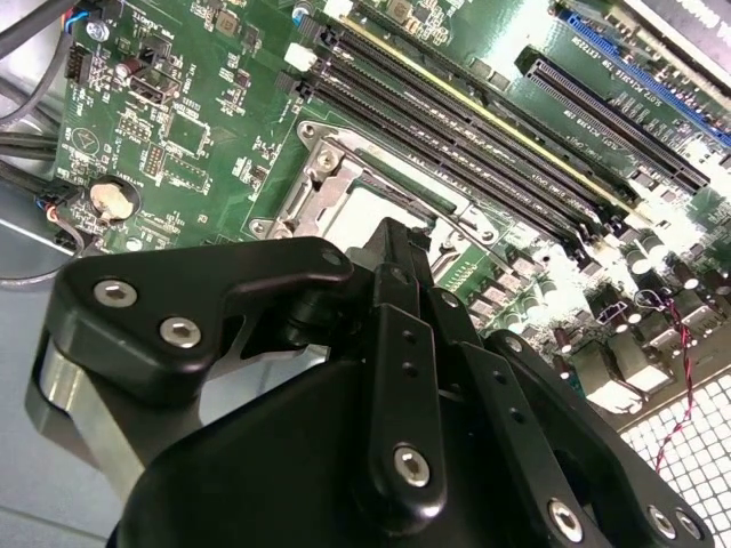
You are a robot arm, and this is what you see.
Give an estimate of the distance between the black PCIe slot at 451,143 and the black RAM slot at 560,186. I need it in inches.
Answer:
2.0
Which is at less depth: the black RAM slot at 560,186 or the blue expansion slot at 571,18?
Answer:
blue expansion slot
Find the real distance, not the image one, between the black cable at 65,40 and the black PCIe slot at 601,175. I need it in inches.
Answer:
8.0
